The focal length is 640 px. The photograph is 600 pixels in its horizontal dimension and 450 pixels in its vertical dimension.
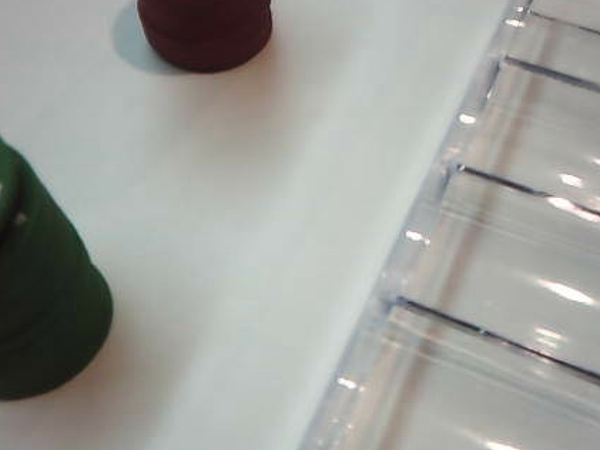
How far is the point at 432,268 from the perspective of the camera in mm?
162

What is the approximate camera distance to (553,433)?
0.139m

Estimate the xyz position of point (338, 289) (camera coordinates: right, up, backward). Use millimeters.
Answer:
(10, -16, -160)

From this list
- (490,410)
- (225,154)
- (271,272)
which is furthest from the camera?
(225,154)

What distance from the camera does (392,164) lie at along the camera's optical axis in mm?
180

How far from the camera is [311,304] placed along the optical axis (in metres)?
0.159

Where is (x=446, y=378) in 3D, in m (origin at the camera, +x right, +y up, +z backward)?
(0.034, -0.036, -0.147)

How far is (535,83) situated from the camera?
19.4cm

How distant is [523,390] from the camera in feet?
0.473

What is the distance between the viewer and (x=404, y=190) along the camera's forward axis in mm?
175

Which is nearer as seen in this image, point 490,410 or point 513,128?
point 490,410

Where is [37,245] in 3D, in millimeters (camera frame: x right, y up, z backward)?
(-47, -4, -121)

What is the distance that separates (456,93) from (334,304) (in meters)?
0.078

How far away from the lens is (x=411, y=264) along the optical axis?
0.163m

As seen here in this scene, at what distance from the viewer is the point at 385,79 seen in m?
0.197

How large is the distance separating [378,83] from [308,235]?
5.7 cm

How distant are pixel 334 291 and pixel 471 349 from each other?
3.6 centimetres

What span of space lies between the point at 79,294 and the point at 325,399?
0.058 metres

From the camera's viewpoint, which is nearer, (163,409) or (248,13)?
(163,409)

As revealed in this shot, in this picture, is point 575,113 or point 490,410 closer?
point 490,410

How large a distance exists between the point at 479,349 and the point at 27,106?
0.474ft

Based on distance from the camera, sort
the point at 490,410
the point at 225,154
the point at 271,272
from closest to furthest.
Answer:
the point at 490,410 < the point at 271,272 < the point at 225,154

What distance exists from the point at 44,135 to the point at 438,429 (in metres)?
0.134
